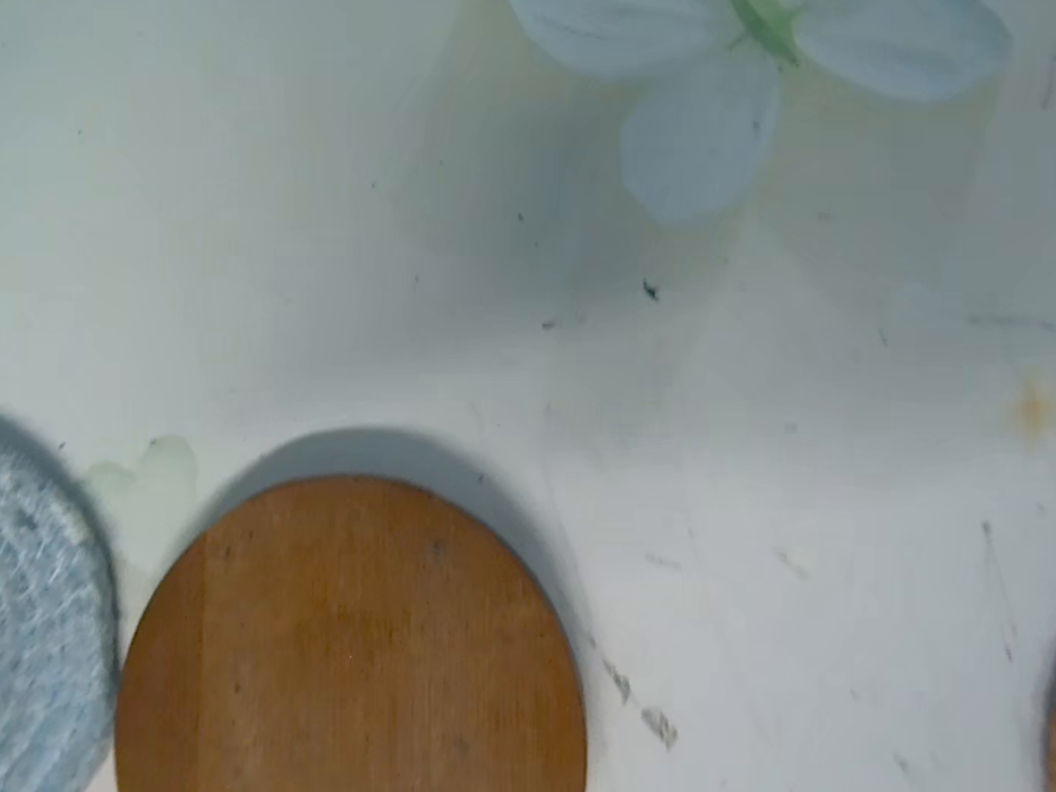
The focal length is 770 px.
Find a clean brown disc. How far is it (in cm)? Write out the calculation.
Location: (351, 747)
Endpoints: (115, 739), (587, 755)
Size in pixels = sqrt((587 - 115)^2 + (755 - 739)^2) = 472 px
True size ≈ 11.1 cm
Distance from the camera = focal length * true size / size in pixels = 770 * 11.1 / 472 = 18.1 cm
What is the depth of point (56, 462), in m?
0.204
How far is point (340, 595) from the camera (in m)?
0.178
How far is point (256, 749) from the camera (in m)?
0.178
